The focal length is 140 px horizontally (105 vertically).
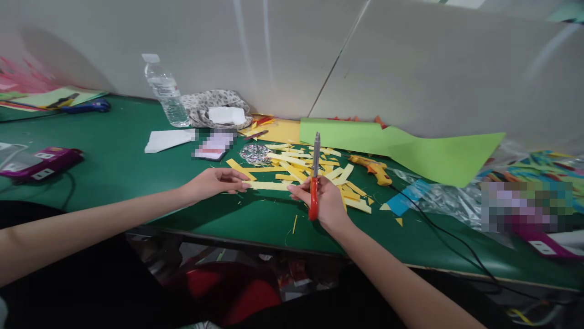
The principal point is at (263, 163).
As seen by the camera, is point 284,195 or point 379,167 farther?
point 379,167

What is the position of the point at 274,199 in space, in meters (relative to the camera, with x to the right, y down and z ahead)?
(0.024, 0.102, 0.303)

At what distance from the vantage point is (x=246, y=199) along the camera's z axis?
30.0cm

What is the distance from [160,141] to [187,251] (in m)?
0.771

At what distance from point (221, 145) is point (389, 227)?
46.2 cm

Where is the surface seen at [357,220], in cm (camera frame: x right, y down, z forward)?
(19.5, 15.6, 29.7)

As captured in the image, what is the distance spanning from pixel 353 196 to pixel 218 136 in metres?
0.405

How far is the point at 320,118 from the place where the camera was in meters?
0.590

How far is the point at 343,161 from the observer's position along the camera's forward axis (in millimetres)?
432

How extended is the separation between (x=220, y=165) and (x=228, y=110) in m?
0.299

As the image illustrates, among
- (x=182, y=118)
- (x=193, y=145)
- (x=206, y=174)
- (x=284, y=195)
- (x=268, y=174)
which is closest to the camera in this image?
(x=206, y=174)

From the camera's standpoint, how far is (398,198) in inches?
13.80

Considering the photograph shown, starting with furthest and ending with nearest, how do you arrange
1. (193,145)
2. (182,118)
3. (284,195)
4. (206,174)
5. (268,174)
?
(182,118) → (193,145) → (268,174) → (284,195) → (206,174)

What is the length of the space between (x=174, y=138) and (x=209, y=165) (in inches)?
6.39

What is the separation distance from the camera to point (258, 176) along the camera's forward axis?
0.352 metres

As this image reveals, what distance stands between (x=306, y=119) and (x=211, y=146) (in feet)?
1.341

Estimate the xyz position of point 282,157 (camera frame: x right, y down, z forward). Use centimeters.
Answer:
(5.5, -2.0, 39.4)

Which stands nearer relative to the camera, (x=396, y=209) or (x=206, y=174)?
(x=206, y=174)

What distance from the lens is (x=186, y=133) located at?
44.3 cm

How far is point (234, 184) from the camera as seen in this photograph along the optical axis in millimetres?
261

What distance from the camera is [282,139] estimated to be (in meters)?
0.480

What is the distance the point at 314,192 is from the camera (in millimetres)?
219
